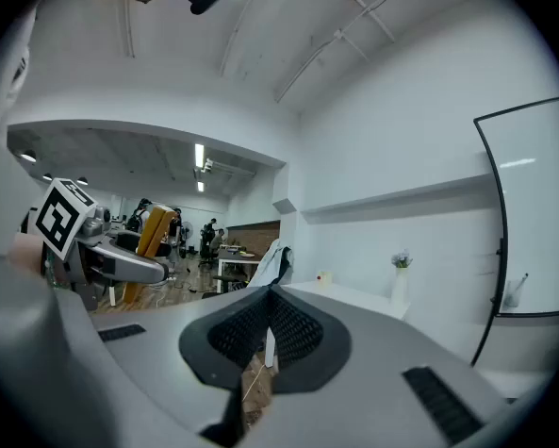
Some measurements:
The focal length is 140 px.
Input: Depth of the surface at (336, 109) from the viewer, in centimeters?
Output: Looking through the camera, the surface at (336, 109) is about 132.5 centimeters away.
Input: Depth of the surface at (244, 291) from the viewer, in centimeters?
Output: Looking through the camera, the surface at (244, 291) is about 9.6 centimeters away.
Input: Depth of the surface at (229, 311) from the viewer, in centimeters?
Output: Looking through the camera, the surface at (229, 311) is about 6.8 centimeters away.
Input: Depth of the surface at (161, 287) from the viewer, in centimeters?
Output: Looking through the camera, the surface at (161, 287) is about 197.5 centimeters away.
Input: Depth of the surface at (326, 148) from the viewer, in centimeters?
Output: Looking through the camera, the surface at (326, 148) is about 144.1 centimeters away.
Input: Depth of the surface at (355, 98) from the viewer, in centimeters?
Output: Looking through the camera, the surface at (355, 98) is about 107.3 centimeters away.
